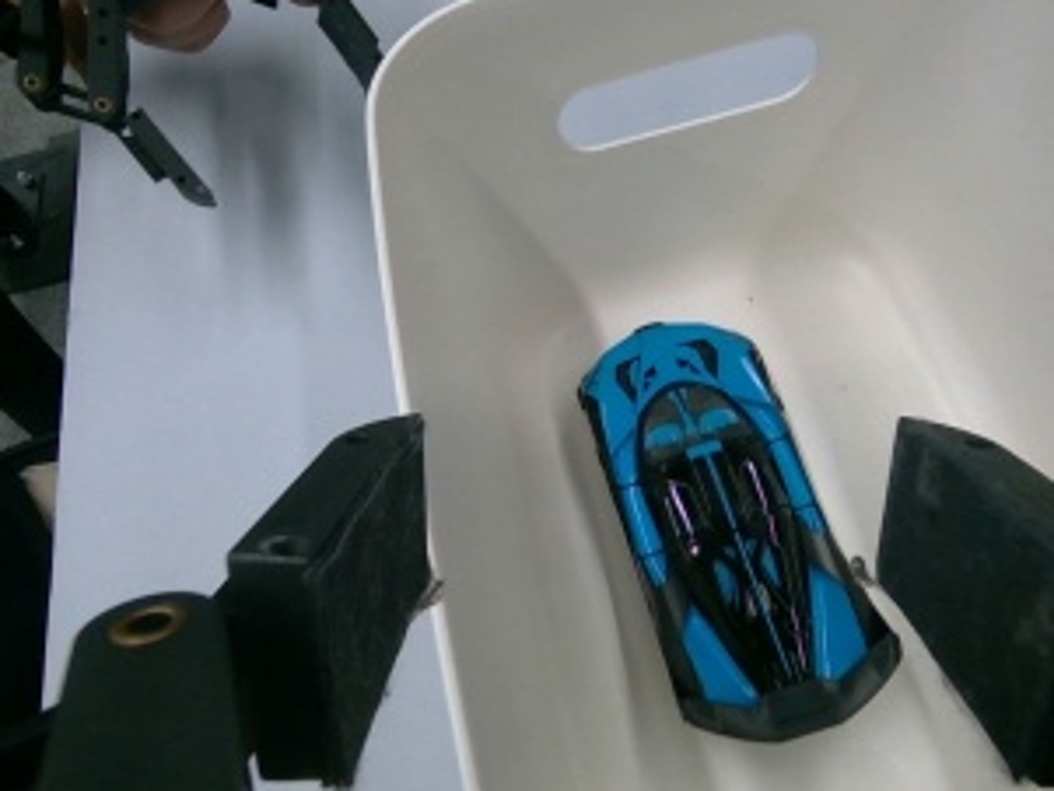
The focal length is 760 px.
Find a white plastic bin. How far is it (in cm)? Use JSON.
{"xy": [397, 253], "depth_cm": 17.1}
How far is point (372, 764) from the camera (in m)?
0.259
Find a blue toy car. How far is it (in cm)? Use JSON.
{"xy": [733, 530], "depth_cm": 24.4}
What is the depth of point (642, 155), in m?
0.264
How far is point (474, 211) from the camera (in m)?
0.246
